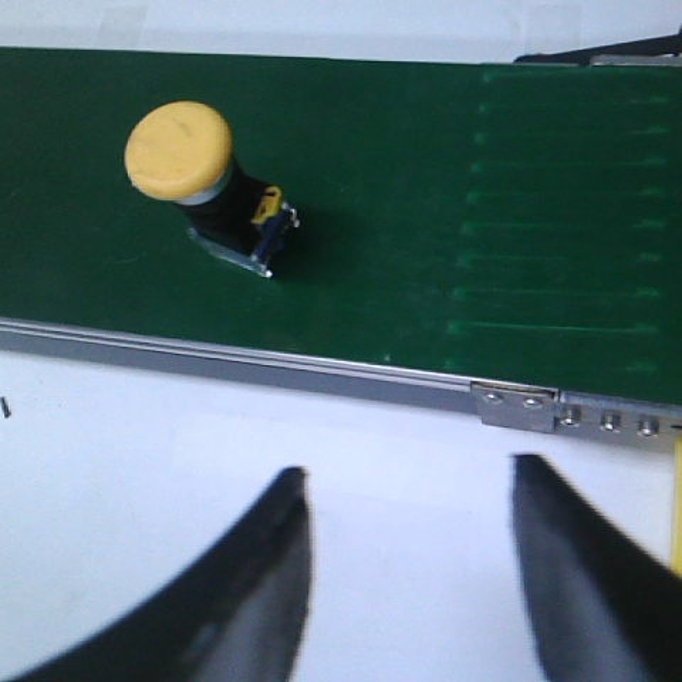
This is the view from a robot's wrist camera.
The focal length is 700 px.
How much approach distance remains between the fingertips and the yellow button near 179,145, in centimetres?
It's 15.0 centimeters.

sideways move needed to align with the yellow button near 179,145, in centimetres?
Roughly 8.1 centimeters left for the yellow button near 179,145.

Is it an upward or downward move in the gripper's image to point at the yellow button near 179,145?
Move up in the image.

